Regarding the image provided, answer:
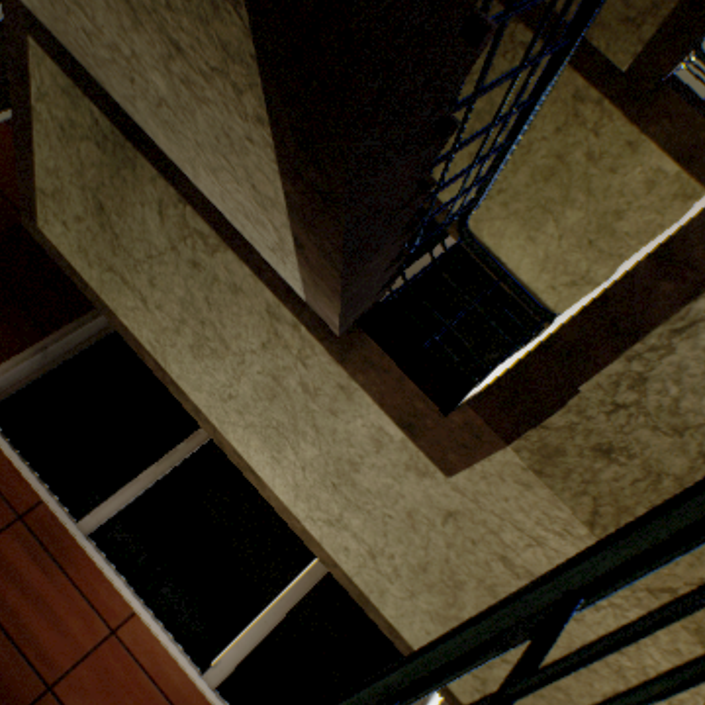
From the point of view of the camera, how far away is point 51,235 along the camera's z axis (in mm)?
4659

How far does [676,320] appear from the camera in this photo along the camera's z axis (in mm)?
2534

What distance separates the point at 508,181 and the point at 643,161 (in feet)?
3.65

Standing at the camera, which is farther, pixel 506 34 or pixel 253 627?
pixel 506 34

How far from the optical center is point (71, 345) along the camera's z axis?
4.74m

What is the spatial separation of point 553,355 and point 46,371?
3.70 meters

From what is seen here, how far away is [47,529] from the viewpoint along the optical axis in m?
3.91

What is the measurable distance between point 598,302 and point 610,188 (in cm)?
349

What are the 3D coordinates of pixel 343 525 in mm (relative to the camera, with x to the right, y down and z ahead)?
(-78, 1153, 4085)

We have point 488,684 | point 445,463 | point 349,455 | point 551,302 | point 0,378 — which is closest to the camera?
point 445,463

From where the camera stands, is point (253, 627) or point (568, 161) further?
point (568, 161)

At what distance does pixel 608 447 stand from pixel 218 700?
284cm

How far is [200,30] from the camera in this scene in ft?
4.14

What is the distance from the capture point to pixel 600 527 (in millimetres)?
2728

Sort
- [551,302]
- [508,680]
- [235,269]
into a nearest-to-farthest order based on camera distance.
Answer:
[508,680], [235,269], [551,302]

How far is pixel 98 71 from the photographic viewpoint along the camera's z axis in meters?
2.83

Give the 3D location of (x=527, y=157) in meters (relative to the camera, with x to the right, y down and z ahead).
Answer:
(1.45, -1.65, 5.98)

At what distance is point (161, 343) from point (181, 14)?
3.35 m

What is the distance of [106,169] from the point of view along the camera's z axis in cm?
365

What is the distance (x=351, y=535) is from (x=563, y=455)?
179cm

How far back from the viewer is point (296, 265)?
8.00 ft

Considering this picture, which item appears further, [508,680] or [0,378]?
[0,378]

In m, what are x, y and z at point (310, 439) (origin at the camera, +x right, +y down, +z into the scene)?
(-0.28, 0.54, 3.78)
